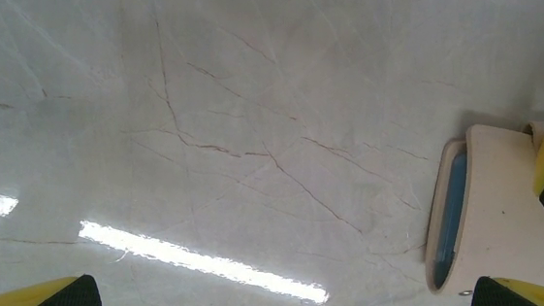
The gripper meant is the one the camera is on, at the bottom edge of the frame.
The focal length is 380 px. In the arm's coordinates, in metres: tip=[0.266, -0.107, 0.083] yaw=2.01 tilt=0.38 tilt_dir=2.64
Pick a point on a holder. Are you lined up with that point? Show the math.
Holder: pixel (487, 211)
Spot straight below the gripper: (233, 203)
Gap right in the picture ≈ 0.114 m
Gap up in the picture ≈ -0.011 m
Picture right, in the arm's axes = (cos(yaw), sin(yaw)) = (cos(2.01), sin(2.01)) = (-0.425, 0.905)
Picture up, in the arm's axes = (-sin(yaw), cos(yaw)) = (-0.905, -0.425)
Move = gap right * picture right + gap up * picture up = 0.114 * (-0.425, 0.905) + (-0.011) * (-0.905, -0.425) = (-0.038, 0.108) m
Goal = tip + move = (0.266, -0.107) + (-0.038, 0.108) = (0.228, 0.001) m
Length of the move = sqrt((-0.038)^2 + 0.108^2) = 0.114 m
Lined up (within 0.02 m)? 0.114 >= 0.02, so no
